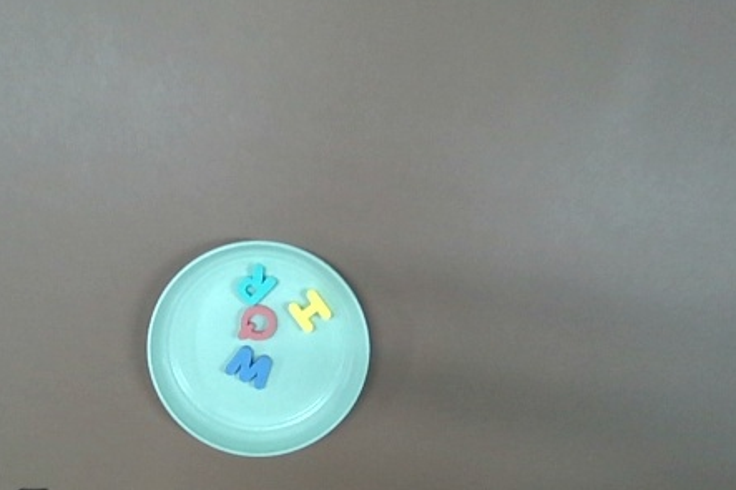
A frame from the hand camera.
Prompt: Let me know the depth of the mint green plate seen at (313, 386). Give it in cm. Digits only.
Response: 60

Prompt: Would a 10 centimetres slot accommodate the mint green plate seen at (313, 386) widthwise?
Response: no

